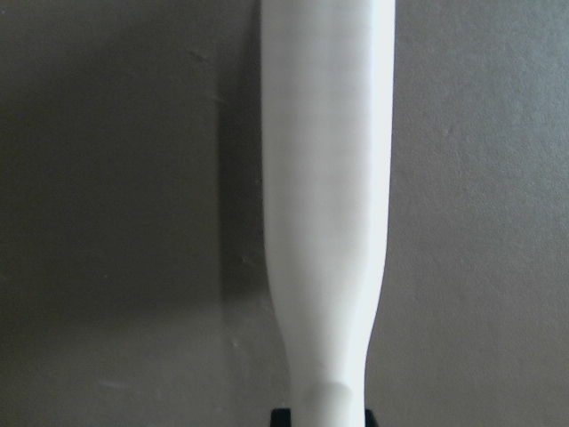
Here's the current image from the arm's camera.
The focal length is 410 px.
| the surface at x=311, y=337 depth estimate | 12 cm. |
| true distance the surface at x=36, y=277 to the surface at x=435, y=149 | 19 cm. |
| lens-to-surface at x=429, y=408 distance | 20 cm. |
